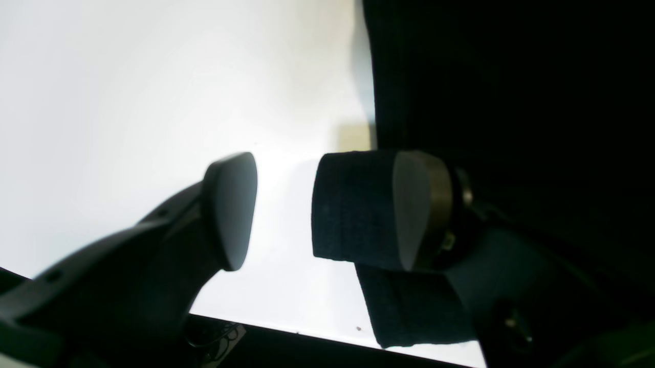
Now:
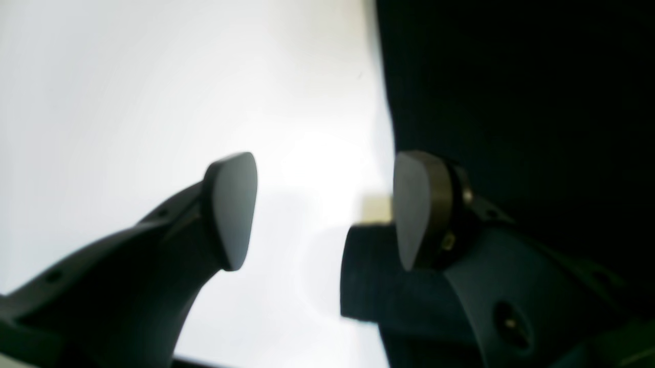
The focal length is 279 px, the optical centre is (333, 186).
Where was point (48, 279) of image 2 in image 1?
on the gripper
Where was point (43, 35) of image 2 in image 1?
out of view
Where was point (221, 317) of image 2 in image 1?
hidden
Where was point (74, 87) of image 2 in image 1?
[14, 14]
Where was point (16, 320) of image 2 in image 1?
on the gripper
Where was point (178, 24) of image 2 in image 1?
out of view
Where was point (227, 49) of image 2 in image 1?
out of view
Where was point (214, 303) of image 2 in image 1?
hidden
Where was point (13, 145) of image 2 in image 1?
out of view
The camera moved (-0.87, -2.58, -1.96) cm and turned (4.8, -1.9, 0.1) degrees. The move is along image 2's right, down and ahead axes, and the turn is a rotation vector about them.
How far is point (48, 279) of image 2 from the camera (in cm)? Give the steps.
Match in image 1: it moves with the camera, so can't triangulate
Estimated depth ≈ 5.2 cm
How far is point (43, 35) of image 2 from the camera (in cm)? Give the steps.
Match in image 1: out of view, so can't triangulate
Estimated depth ≈ 25.1 cm
